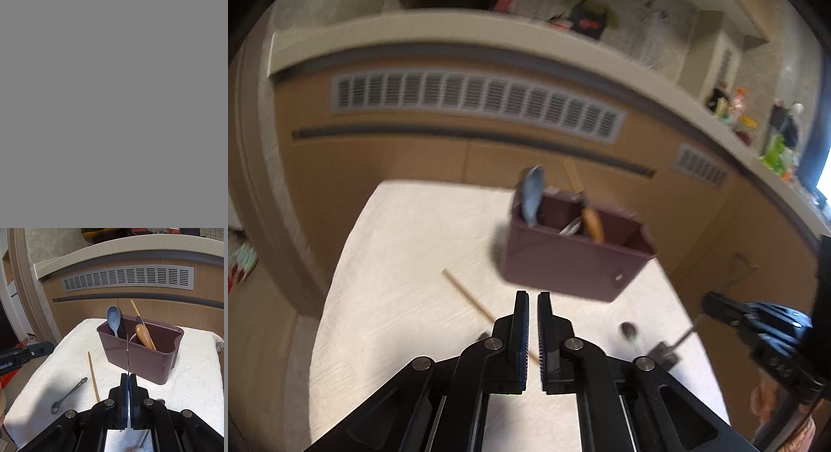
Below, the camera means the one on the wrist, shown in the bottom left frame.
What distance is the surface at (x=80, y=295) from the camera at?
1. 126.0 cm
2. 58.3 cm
2
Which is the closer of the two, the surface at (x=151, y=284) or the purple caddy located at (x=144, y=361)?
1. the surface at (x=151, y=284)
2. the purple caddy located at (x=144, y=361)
2
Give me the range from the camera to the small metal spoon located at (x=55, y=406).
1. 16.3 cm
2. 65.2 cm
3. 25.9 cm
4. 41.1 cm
3
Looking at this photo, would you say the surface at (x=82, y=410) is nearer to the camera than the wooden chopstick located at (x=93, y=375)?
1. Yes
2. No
1
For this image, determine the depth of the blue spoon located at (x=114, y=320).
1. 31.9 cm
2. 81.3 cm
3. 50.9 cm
1
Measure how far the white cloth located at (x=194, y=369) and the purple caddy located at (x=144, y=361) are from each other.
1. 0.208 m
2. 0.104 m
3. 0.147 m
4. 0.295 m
3
